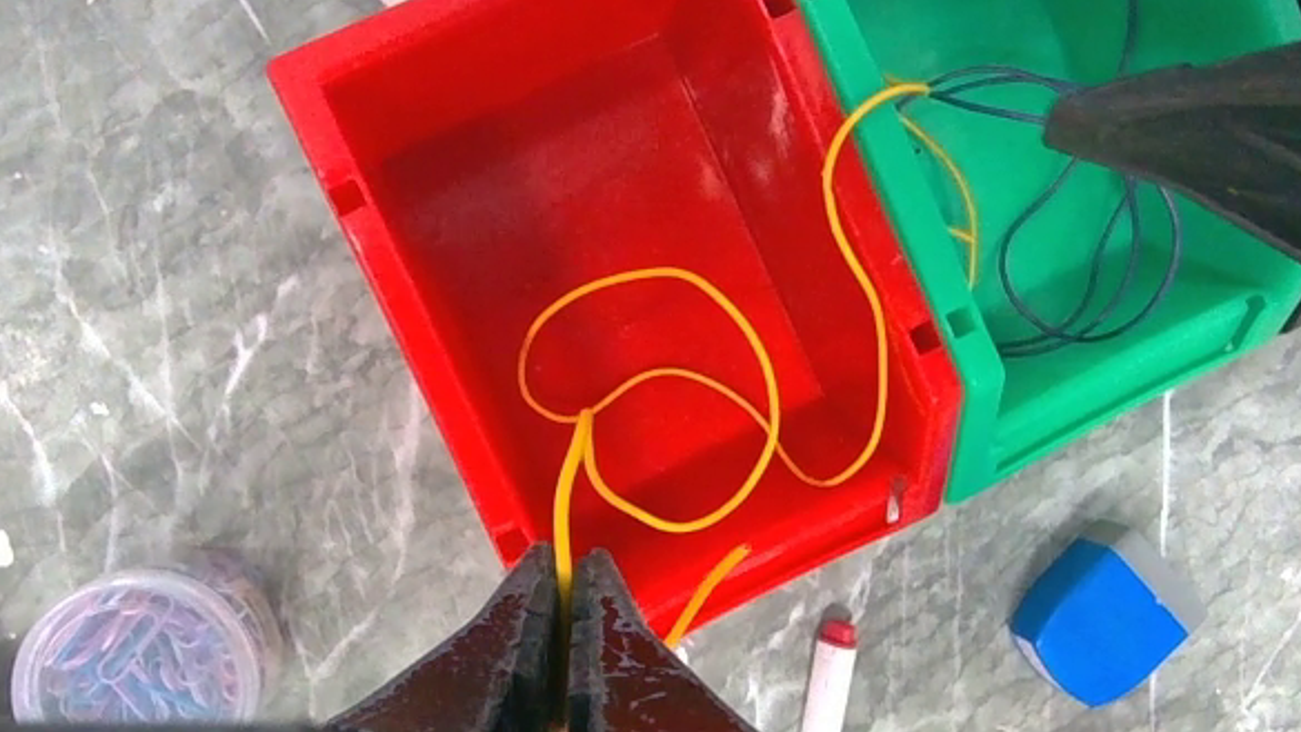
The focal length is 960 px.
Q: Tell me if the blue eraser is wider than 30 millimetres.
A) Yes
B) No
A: A
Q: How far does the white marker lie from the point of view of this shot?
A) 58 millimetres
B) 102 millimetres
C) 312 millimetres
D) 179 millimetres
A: C
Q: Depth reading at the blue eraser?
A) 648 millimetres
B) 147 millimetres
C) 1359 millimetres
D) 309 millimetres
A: D
